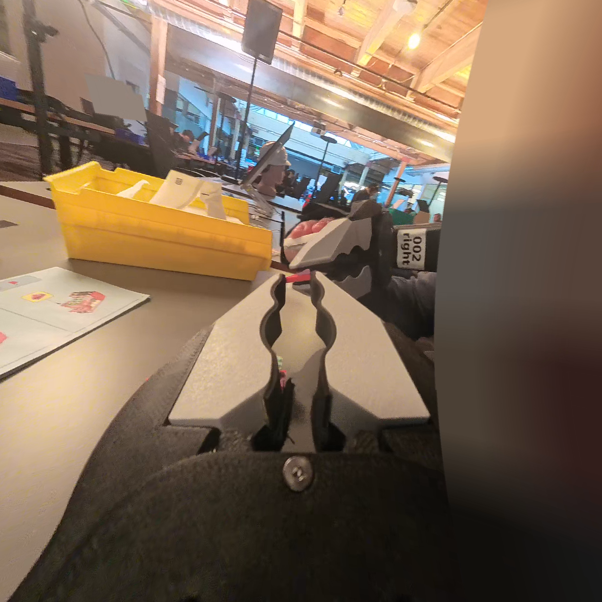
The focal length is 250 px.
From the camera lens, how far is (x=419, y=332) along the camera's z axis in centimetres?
39.6

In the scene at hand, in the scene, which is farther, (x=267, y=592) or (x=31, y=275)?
(x=31, y=275)

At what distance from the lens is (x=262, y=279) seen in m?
0.499

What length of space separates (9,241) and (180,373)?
45.7 cm

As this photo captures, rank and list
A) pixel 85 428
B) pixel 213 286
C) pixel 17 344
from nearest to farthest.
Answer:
pixel 85 428
pixel 17 344
pixel 213 286

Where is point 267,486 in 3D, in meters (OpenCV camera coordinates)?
(-0.006, 0.035, 0.048)

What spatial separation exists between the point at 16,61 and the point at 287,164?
5.317 feet

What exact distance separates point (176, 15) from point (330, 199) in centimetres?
514.3

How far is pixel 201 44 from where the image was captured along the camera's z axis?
191.57 inches

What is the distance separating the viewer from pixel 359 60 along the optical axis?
14.604ft

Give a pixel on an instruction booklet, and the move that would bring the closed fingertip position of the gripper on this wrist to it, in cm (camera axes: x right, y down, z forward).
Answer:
(65, 303), offset (-24.7, 1.7, 11.2)

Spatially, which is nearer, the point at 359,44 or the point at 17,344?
the point at 17,344

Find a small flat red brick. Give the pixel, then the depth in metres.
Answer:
(298, 277), 0.147 metres

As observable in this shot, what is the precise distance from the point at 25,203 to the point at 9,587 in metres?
0.622

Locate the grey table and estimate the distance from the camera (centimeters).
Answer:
[97, 374], 20.3 centimeters

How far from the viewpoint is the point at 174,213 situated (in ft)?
1.158

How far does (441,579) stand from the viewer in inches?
1.51

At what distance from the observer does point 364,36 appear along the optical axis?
4.220m

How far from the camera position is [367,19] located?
3875 millimetres

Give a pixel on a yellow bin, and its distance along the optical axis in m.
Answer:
(156,234), 0.363 m

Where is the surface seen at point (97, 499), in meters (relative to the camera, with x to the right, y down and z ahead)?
(-0.040, 0.039, 0.049)
